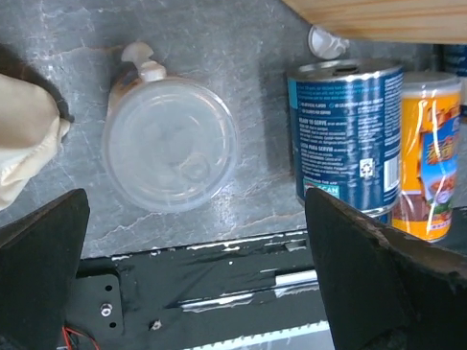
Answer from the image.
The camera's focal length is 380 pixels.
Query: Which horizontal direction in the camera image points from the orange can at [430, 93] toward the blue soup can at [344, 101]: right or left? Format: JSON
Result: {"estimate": "left"}
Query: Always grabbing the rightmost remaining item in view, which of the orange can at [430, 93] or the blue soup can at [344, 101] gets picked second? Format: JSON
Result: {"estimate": "the blue soup can"}
